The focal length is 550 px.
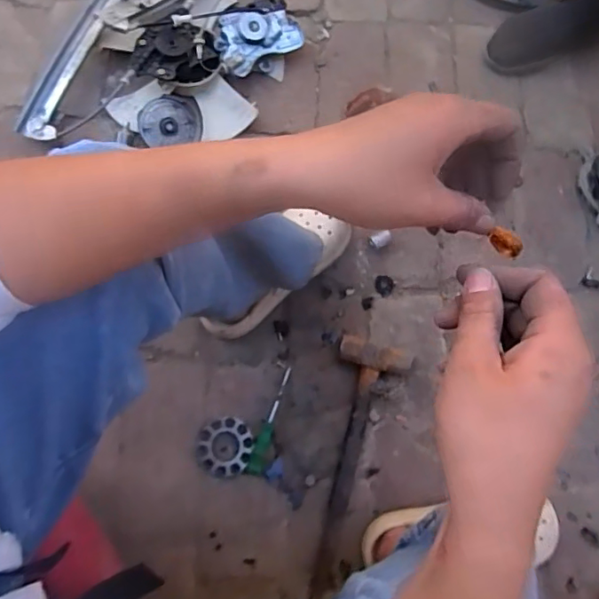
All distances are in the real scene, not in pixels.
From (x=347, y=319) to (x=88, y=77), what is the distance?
0.579m

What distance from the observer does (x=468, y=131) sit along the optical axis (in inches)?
10.36

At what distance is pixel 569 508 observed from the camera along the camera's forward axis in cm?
77.7

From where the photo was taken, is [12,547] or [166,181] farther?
[12,547]

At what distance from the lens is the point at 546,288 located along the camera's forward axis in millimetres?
273

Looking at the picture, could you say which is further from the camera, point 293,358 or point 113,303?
point 293,358

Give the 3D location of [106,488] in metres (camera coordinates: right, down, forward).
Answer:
(-0.263, 0.253, 0.799)

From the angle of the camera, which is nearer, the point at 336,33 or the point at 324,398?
the point at 324,398

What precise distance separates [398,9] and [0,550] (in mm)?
978

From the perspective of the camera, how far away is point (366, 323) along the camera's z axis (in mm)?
829

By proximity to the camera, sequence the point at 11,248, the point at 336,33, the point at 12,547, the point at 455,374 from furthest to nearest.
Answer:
1. the point at 336,33
2. the point at 12,547
3. the point at 11,248
4. the point at 455,374

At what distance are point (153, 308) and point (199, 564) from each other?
48.6 centimetres

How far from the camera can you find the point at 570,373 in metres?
0.246

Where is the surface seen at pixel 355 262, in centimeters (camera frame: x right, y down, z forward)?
(8.6, -5.9, 83.5)

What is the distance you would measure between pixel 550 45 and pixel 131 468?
3.111ft

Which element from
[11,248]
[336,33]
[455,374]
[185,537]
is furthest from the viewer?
[336,33]

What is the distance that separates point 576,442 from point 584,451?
0.016 metres

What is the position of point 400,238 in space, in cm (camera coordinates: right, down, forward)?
(15.5, -9.5, 83.4)

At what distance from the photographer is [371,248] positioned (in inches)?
32.70

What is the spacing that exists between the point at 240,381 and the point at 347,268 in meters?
0.227

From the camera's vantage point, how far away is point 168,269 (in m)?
0.400

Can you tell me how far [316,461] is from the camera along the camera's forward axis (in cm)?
79.6

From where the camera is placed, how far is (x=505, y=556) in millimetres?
233
